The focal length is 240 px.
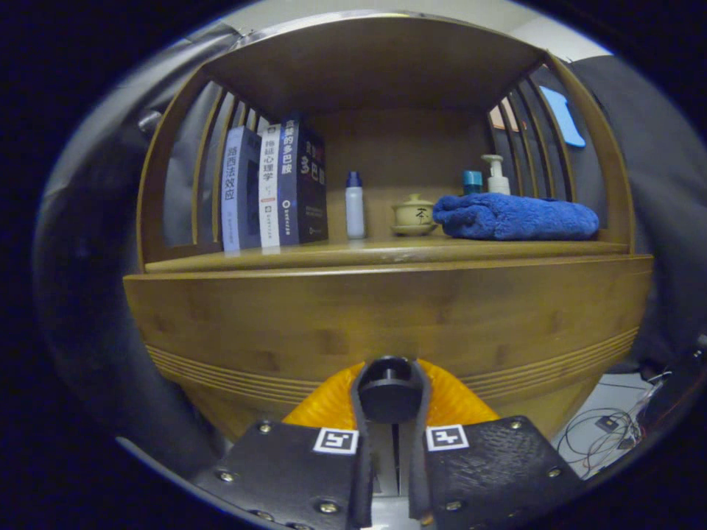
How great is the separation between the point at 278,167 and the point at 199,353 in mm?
322

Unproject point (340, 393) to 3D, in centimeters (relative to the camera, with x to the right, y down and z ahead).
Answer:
(-0.9, 7.5, 10.7)

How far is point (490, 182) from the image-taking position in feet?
1.294

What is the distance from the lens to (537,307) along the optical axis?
13.0cm

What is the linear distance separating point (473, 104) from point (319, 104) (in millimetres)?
359

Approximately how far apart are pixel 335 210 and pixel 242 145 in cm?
26.0

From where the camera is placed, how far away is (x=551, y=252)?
0.144 m

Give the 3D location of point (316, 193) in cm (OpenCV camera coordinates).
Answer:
(-7.5, -15.8, 44.4)

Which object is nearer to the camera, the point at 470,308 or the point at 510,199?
the point at 470,308

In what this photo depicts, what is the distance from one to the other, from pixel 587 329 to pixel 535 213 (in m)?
0.135

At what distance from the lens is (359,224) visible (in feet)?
1.353

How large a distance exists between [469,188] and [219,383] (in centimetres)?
50.3

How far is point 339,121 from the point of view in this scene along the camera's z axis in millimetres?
481

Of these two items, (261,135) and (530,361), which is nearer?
(530,361)

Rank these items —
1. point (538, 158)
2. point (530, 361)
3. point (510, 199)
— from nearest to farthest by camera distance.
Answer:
point (530, 361), point (510, 199), point (538, 158)

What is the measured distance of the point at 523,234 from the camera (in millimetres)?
181

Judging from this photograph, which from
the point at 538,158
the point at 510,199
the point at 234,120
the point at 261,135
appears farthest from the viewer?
the point at 261,135

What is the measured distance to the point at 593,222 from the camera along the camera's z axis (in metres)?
0.170

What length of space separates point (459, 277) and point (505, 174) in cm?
42.5

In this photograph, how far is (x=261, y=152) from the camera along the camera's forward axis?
348 mm

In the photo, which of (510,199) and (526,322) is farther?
(510,199)

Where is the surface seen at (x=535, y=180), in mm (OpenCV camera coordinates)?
(304, -176, 305)

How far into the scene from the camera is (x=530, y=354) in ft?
0.422
